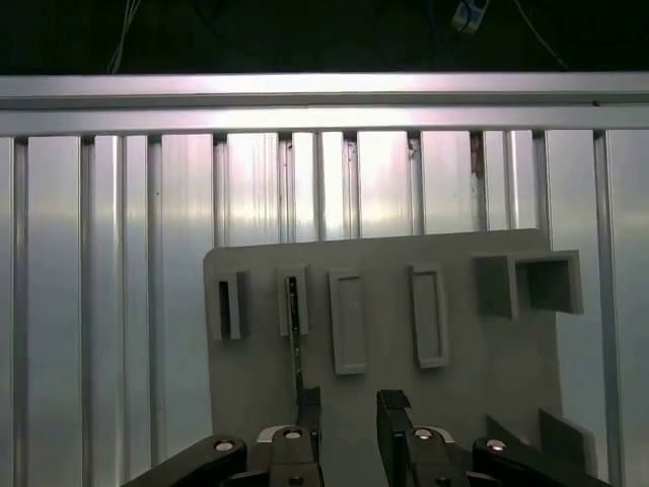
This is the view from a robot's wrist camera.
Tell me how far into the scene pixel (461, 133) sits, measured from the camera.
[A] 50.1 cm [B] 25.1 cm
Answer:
B
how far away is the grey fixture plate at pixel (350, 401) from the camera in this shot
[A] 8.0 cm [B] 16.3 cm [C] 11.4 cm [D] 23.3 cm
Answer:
D
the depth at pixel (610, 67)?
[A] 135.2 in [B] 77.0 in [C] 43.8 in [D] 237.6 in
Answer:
C
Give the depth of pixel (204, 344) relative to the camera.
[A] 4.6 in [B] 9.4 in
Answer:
B
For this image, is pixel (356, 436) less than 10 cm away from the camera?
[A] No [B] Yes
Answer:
A
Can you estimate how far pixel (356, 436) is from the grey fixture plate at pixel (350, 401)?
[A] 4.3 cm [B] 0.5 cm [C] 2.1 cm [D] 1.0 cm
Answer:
C
